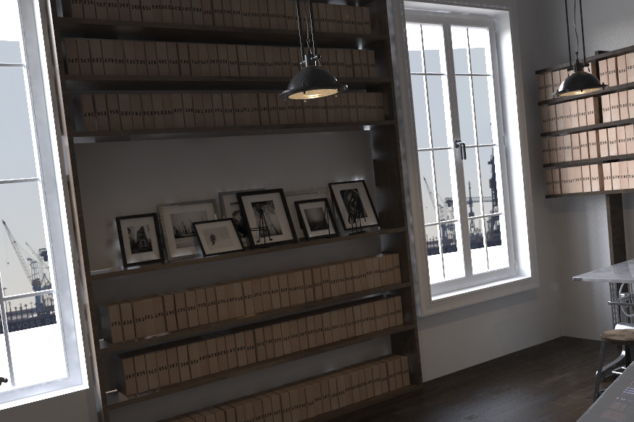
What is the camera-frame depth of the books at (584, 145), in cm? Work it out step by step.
Edges: (583, 132), (585, 159)
Actual size across the view ≈ 23.0 cm
Apparent size = √((585 − 583)² + (159 − 132)²) = 27 px
Focal length ≈ 640 px
Depth = focal length × actual size / apparent size = 640 × 23.0 / 27 = 545.2 cm
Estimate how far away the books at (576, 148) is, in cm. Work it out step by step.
Edges: (575, 133), (576, 160)
Actual size across the view ≈ 23.1 cm
Apparent size = √((576 − 575)² + (160 − 133)²) = 27 px
Depth = focal length × actual size / apparent size = 640 × 23.1 / 27 = 547.6 cm
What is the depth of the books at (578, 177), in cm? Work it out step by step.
Edges: (577, 166), (579, 192)
Actual size across the view ≈ 22.1 cm
Apparent size = √((579 − 577)² + (192 − 166)²) = 26 px
Depth = focal length × actual size / apparent size = 640 × 22.1 / 26 = 544.0 cm
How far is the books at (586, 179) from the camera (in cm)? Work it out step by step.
Edges: (585, 165), (587, 192)
Actual size across the view ≈ 22.5 cm
Apparent size = √((587 − 585)² + (192 − 165)²) = 27 px
Depth = focal length × actual size / apparent size = 640 × 22.5 / 27 = 533.3 cm
